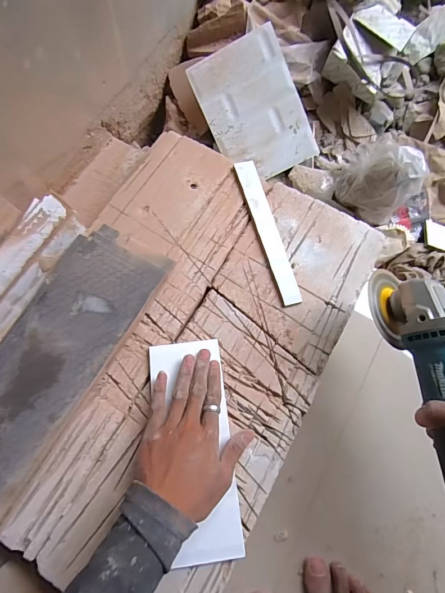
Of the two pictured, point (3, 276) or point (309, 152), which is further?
point (309, 152)

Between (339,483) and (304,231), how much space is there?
0.37m

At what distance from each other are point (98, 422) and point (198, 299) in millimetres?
206

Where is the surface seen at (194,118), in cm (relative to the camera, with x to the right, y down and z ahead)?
(-5.7, -36.1, 70.1)

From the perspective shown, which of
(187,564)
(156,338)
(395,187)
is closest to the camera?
(187,564)

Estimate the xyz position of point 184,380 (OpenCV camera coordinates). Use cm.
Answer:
(-4.8, 10.4, 43.0)

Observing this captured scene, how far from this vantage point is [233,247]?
52.0 centimetres

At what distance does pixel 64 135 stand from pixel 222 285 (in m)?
0.35

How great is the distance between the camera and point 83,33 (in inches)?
19.08

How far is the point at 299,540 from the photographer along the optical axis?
46.6 centimetres

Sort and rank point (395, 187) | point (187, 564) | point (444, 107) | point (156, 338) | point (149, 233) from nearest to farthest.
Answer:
point (187, 564) < point (156, 338) < point (149, 233) < point (395, 187) < point (444, 107)

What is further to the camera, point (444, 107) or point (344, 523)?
point (444, 107)

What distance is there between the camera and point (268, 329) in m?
0.48

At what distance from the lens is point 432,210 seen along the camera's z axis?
66.8cm

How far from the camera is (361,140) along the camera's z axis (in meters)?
0.69

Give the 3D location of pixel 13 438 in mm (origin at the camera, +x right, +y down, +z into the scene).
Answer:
(-244, 166, 405)

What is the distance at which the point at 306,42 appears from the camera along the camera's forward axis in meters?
0.66

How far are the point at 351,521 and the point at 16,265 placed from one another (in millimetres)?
586

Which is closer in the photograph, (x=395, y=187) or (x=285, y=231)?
(x=285, y=231)

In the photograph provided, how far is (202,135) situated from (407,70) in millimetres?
416

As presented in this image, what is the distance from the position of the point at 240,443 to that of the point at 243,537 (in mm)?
103

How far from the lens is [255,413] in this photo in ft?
1.47

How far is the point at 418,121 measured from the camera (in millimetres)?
683
